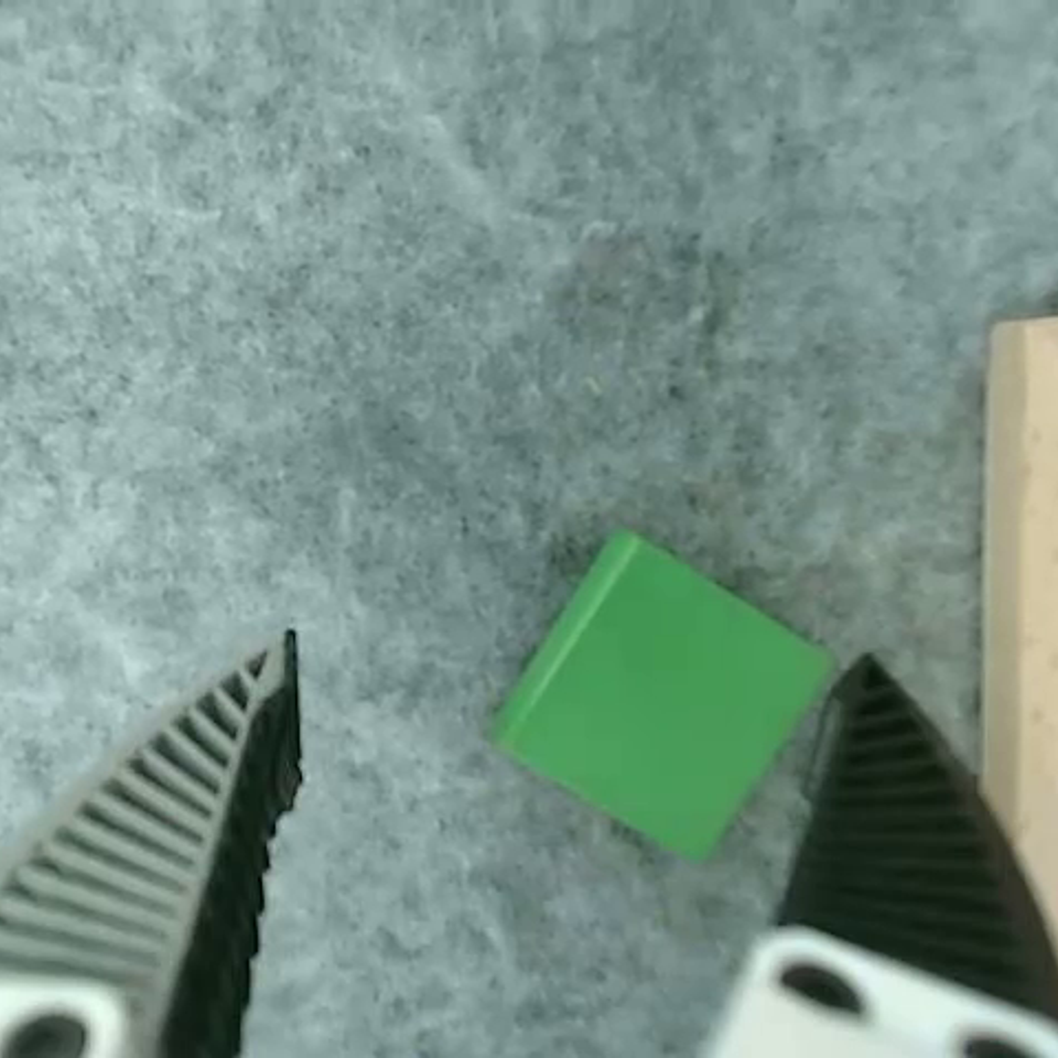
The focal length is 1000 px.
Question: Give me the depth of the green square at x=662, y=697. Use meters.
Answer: 0.131

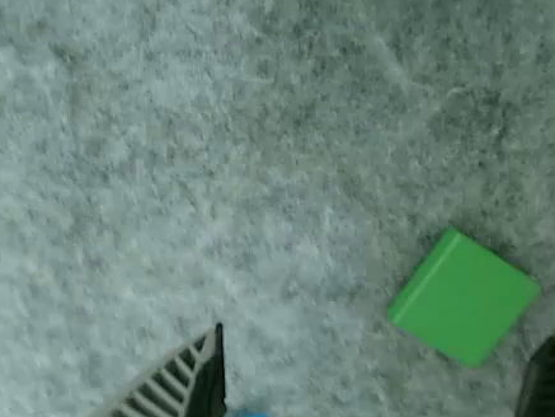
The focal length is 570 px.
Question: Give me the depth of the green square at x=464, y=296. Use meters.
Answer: 0.171

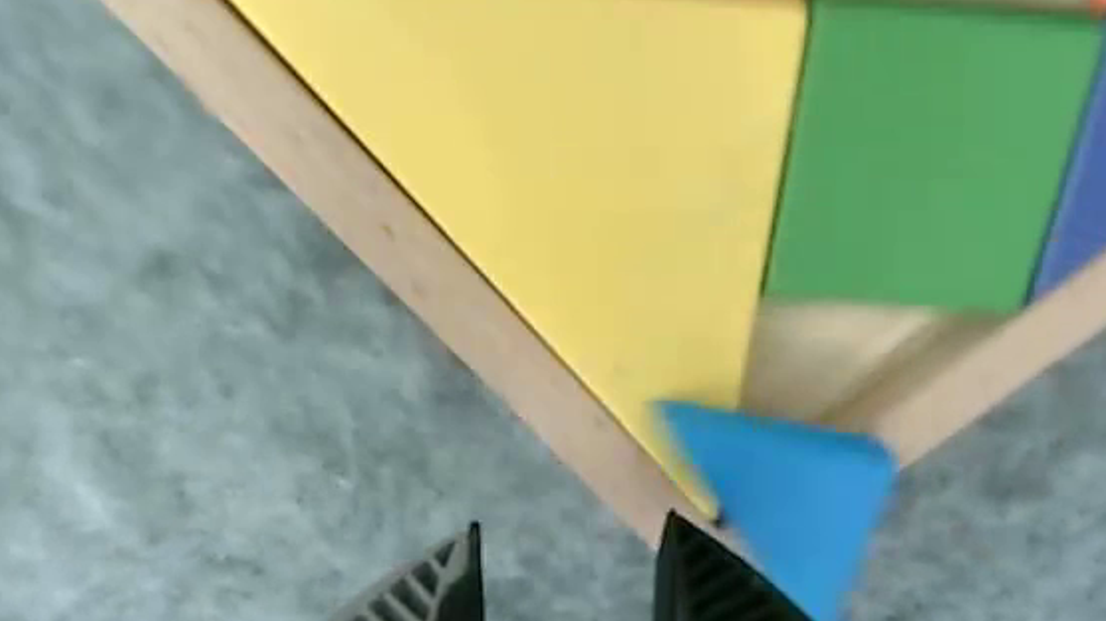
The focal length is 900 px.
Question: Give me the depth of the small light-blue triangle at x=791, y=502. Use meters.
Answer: 0.117

